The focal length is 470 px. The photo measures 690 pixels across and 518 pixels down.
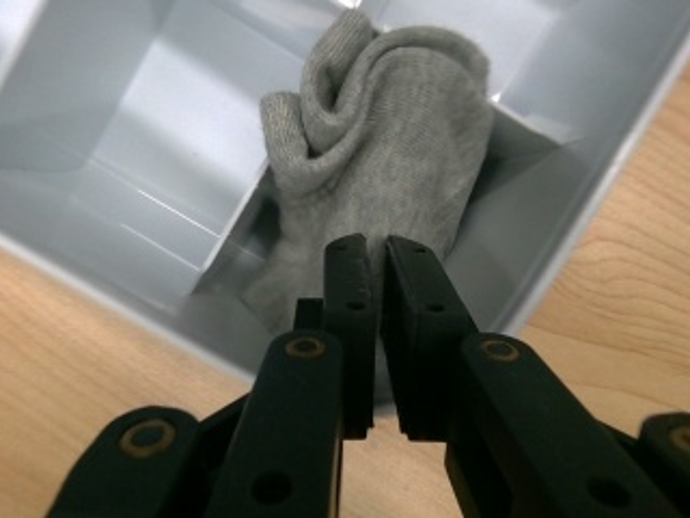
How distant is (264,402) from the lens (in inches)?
2.26

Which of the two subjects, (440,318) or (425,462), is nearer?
(440,318)

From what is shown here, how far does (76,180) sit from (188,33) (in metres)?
0.061

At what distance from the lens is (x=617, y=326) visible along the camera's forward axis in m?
0.178

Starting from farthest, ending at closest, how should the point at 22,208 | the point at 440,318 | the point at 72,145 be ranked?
1. the point at 72,145
2. the point at 22,208
3. the point at 440,318

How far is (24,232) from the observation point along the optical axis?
9.2 centimetres

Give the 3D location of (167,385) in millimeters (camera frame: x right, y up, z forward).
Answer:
(-65, -46, 171)

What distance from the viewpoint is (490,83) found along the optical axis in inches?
6.45

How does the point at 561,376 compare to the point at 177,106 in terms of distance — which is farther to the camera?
the point at 561,376

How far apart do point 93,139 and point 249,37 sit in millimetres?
62

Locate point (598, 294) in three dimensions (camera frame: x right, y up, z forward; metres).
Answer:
(0.094, -0.013, 0.176)

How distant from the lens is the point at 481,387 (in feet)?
0.201

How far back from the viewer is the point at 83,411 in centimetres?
17.0

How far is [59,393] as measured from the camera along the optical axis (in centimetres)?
16.9

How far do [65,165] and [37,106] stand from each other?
0.096 ft

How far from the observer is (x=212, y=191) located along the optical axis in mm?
162

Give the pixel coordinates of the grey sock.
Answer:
(387, 139)

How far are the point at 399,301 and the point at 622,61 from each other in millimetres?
79
